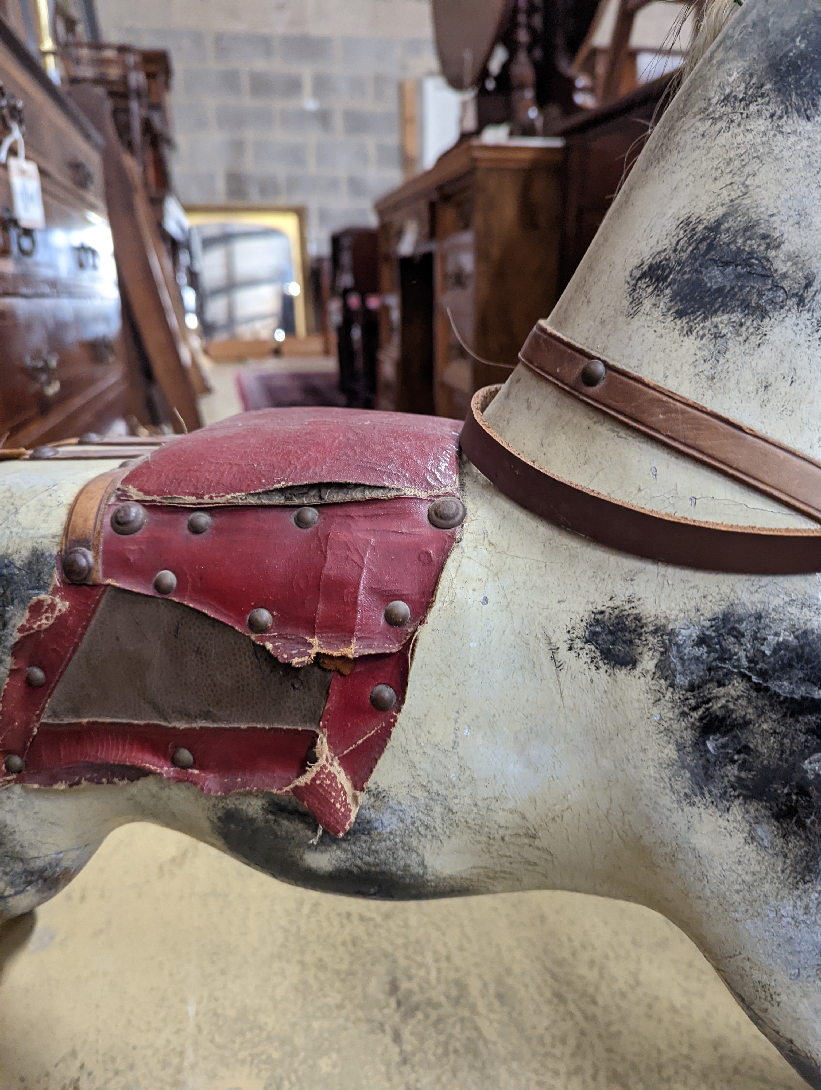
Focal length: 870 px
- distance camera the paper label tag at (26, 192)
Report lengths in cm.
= 95.8
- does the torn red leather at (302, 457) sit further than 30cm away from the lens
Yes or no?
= yes
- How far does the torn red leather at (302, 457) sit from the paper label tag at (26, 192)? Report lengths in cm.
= 64.0
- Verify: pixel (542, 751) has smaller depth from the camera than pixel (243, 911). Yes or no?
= yes
